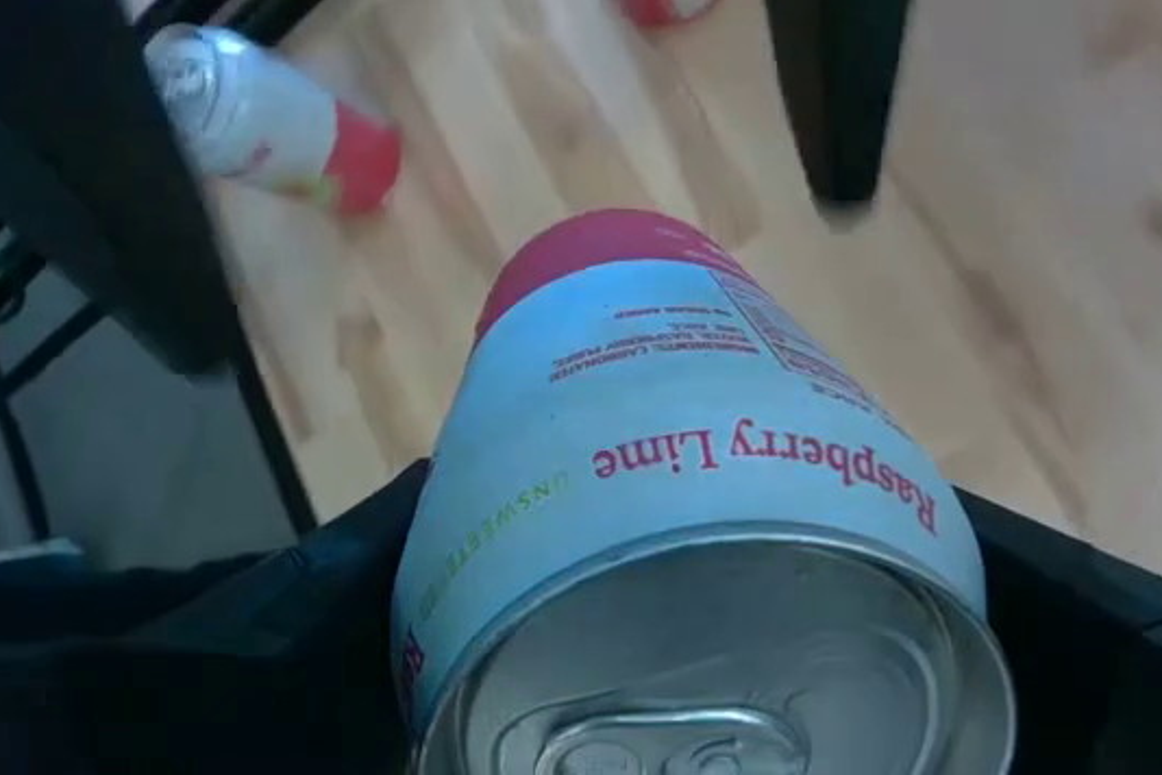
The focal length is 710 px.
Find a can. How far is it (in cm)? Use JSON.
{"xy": [275, 136], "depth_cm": 33.1}
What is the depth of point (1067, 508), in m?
0.289
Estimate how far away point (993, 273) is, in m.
0.301
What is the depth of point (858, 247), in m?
0.323
